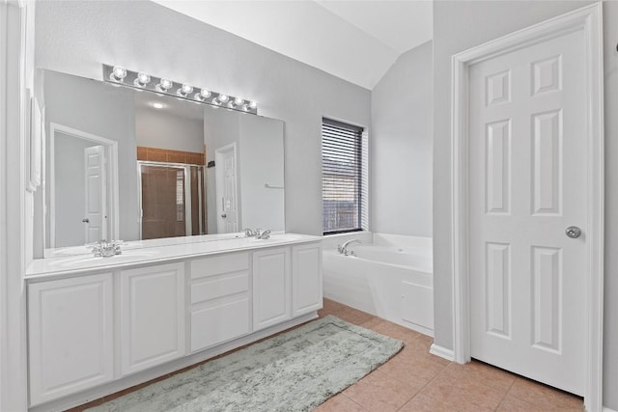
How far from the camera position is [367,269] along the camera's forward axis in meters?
2.92

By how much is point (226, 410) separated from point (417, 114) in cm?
343

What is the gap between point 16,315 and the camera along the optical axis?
132cm

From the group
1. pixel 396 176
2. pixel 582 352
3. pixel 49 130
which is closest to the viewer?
pixel 582 352

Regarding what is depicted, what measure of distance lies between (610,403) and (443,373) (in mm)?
758

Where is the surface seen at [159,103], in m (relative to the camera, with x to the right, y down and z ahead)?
(-1.16, -0.80, 2.37)

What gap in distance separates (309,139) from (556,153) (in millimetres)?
2279

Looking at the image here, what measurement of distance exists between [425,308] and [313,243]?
106 cm

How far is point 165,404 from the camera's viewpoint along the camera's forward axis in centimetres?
162

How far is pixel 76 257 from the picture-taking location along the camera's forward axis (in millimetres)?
1922

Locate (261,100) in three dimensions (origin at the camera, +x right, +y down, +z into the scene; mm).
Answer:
(-472, -1039, 2992)

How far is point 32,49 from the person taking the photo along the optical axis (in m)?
1.80

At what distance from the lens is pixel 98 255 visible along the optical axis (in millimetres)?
1921

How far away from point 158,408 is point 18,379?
0.63 metres

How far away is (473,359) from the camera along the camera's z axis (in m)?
2.04

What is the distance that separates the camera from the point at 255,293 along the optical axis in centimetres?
229

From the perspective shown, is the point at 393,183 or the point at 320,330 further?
the point at 393,183

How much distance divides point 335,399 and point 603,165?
1800 millimetres

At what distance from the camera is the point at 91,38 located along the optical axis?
2057 mm

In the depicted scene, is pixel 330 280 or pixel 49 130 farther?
pixel 330 280

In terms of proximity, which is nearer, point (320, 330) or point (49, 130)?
point (49, 130)

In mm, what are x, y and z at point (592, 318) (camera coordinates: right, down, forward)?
(1403, 559, 1501)

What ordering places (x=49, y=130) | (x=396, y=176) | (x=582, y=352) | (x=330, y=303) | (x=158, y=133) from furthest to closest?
(x=396, y=176), (x=330, y=303), (x=158, y=133), (x=49, y=130), (x=582, y=352)
